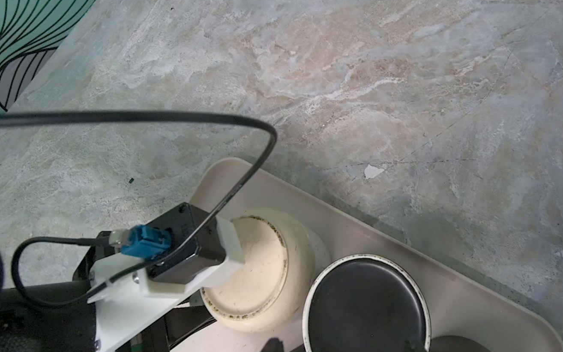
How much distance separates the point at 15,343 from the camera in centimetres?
16.7

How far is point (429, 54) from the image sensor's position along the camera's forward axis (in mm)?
317

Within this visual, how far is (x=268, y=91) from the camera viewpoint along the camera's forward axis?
383 mm

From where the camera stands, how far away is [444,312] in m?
0.227

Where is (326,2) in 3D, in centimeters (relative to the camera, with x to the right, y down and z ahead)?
(6.5, -22.0, 39.8)

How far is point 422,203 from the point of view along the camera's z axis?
0.877ft

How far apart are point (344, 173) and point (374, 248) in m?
0.082

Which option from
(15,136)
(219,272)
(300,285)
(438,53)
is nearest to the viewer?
(219,272)

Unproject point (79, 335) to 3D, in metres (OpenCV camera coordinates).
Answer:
(-0.108, 0.083, 0.183)

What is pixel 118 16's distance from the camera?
539 mm

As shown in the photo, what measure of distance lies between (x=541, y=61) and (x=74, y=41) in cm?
67.0

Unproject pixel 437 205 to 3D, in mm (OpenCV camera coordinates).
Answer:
(155, 27, 261)

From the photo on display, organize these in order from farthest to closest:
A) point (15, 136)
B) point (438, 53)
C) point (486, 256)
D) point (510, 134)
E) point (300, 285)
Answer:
point (15, 136), point (438, 53), point (510, 134), point (486, 256), point (300, 285)

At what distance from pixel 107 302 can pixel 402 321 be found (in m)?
0.174

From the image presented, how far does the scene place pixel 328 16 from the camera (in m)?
0.389

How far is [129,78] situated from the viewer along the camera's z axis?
480mm

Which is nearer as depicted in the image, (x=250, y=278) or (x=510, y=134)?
(x=250, y=278)

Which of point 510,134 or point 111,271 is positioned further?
point 510,134

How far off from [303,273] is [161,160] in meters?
0.273

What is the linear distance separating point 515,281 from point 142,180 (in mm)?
424

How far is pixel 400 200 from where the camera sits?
27.6 cm

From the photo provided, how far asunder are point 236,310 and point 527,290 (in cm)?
24.2

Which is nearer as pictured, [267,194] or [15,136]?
[267,194]
